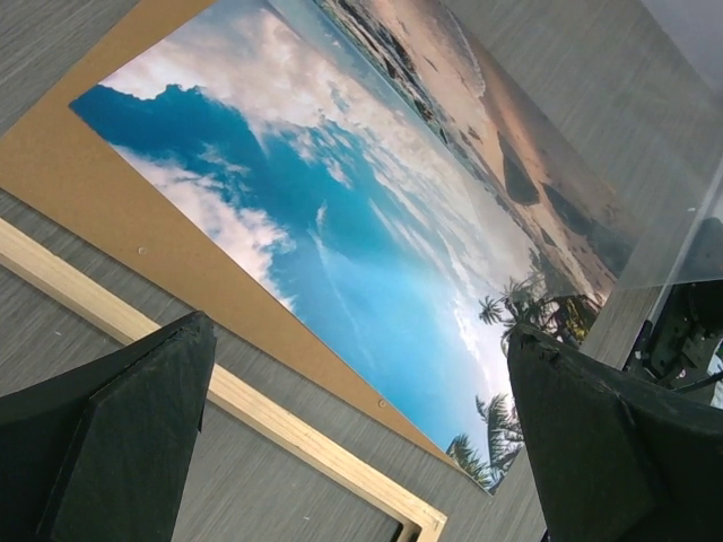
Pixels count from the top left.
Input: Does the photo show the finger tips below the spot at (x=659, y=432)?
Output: No
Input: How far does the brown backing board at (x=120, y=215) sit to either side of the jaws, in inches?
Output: Left: 6.0 inches
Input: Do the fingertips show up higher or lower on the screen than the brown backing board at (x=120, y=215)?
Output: Lower
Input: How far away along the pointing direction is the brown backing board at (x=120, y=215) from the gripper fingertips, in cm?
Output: Approx. 13.8 centimeters
